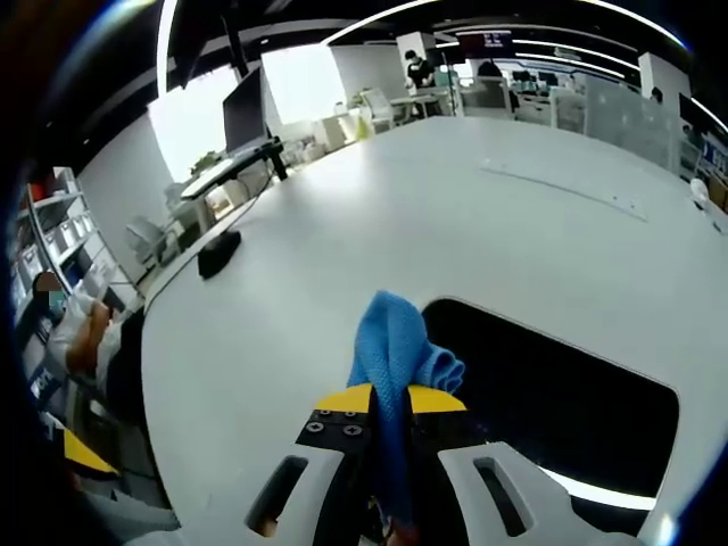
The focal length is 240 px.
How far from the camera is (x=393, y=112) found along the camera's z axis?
2.727 m

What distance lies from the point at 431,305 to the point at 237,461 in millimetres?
183

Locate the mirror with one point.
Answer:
[557,393]

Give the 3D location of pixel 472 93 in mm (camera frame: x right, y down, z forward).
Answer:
(735, -1455, 1367)

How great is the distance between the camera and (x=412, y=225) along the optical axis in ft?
0.827

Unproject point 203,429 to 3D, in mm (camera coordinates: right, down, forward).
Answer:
(-143, 123, 127)

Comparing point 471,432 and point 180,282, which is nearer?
point 471,432

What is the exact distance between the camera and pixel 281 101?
3.493 meters

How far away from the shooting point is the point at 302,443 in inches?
2.46

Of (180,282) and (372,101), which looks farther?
(372,101)

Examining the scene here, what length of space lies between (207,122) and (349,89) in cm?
303.1

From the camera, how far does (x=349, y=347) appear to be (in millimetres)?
162

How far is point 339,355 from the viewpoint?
0.159 m

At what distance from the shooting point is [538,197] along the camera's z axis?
0.244 metres

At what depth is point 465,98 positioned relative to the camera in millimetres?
1437

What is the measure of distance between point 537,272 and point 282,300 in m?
0.228

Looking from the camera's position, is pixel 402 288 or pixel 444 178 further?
pixel 444 178

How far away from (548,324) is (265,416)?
205mm

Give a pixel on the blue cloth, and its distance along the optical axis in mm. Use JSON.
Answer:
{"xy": [393, 352], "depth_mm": 115}
